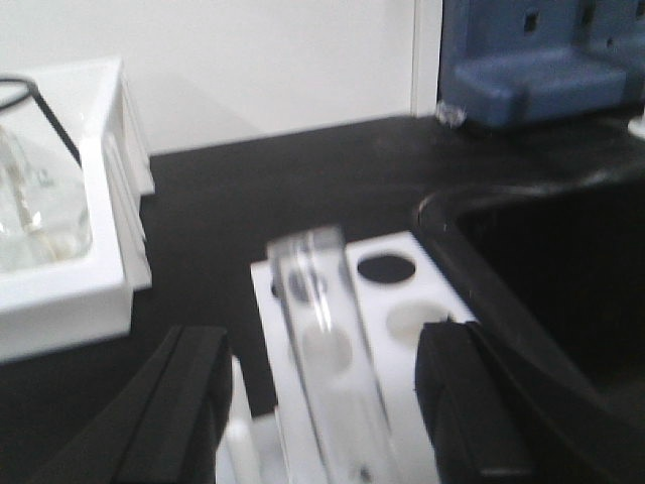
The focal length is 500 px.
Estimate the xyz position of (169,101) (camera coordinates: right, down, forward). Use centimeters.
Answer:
(-15.4, -12.8, 50.7)

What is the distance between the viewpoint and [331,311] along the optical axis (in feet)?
0.383

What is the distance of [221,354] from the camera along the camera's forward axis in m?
0.101

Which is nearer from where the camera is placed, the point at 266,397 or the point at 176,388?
the point at 176,388

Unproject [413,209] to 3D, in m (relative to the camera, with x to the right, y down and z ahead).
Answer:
(0.075, -0.014, 0.402)

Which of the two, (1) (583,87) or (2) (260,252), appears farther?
(1) (583,87)

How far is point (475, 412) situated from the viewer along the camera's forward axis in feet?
0.264

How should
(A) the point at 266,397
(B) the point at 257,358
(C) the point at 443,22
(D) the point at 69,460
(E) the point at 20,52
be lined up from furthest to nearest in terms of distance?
(C) the point at 443,22
(E) the point at 20,52
(B) the point at 257,358
(A) the point at 266,397
(D) the point at 69,460

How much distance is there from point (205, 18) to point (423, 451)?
41.9 cm

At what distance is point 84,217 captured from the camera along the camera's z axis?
1.153 feet

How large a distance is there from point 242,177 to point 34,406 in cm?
26.1

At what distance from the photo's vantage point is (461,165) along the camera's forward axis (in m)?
0.456

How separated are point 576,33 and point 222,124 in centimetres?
39.5

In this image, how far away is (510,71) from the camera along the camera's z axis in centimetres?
50.8

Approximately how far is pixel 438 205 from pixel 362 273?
10.8 cm

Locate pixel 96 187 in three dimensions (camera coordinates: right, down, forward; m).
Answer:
(-0.117, -0.021, 0.260)

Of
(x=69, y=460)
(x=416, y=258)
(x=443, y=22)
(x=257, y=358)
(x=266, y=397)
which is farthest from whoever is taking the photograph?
(x=443, y=22)

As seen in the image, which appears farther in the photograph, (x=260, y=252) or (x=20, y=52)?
(x=20, y=52)

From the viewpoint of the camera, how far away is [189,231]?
39.9 cm

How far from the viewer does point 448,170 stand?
0.451m

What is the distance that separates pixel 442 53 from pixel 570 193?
0.705 ft

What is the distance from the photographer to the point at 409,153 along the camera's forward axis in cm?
48.6

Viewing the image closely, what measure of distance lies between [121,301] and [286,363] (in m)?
0.101
